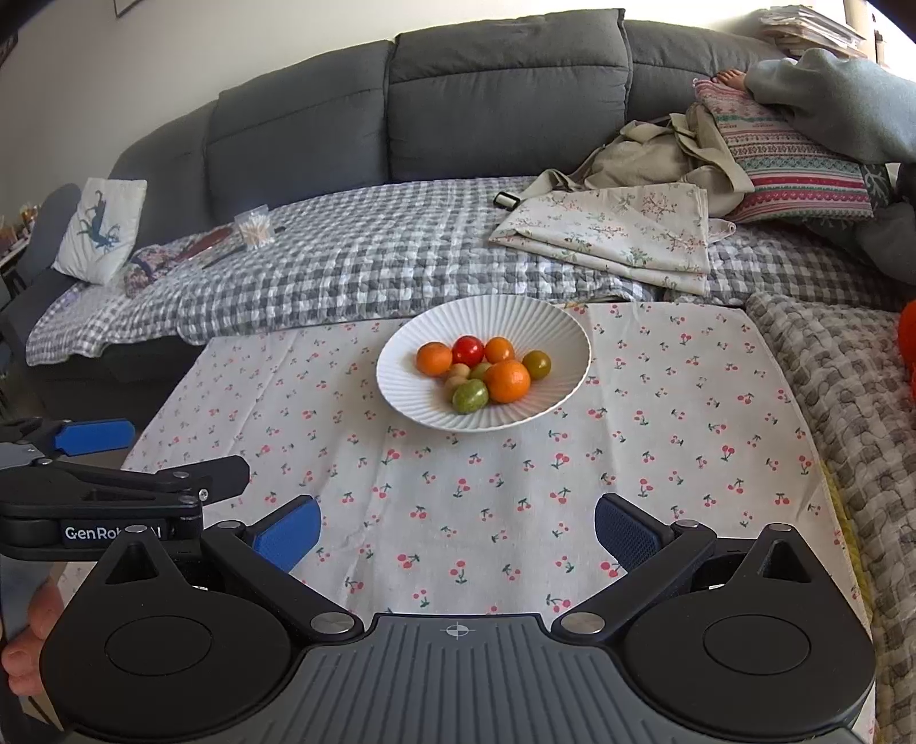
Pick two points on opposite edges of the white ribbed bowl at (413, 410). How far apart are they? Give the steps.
Physical size ≈ 21.1 cm
Edges: (379, 390), (588, 337)
Size in the image = √((588 − 379)² + (390 − 337)²) = 216 px
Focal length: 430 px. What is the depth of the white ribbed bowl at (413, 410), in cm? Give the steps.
Distance = focal length × physical size / size in the image = 430 × 21.1 / 216 = 42.0 cm
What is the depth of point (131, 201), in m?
0.96
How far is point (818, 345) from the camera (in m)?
0.32
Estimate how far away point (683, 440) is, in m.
0.34
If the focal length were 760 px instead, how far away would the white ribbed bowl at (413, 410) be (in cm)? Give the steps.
Distance = focal length × physical size / size in the image = 760 × 21.1 / 216 = 74.2 cm
